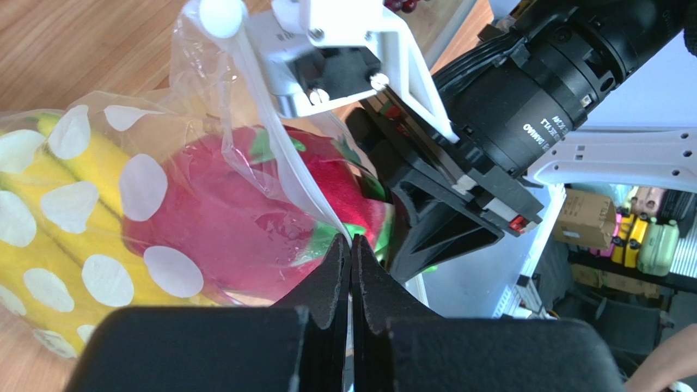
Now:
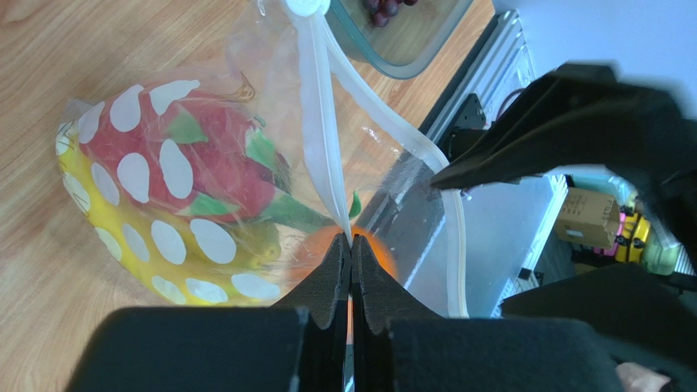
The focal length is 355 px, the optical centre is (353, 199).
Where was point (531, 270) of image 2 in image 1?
[529, 276]
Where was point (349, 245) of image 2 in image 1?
on the gripper
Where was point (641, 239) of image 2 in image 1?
[637, 240]
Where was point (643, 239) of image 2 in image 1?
[639, 240]
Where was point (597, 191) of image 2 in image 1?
[594, 192]
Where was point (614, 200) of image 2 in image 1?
[611, 201]
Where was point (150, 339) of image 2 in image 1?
on the gripper
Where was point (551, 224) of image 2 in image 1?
[548, 230]
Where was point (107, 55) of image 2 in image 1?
[88, 69]
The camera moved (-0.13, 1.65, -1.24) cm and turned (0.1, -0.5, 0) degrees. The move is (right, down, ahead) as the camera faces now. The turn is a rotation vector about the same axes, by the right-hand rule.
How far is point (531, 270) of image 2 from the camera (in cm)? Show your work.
Match in image 1: (529, 276)
Lens distortion: small
With the camera's turn undone = (529, 276) rotated by (-0.1, 0.5, 0) degrees = (533, 277)
Shift in y = 277 - 270 = 7 px, too small to triangulate
Depth ≈ 91.1 cm
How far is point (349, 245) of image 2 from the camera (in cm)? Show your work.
Match in image 1: it moves with the camera, so can't triangulate
Depth ≈ 13.1 cm
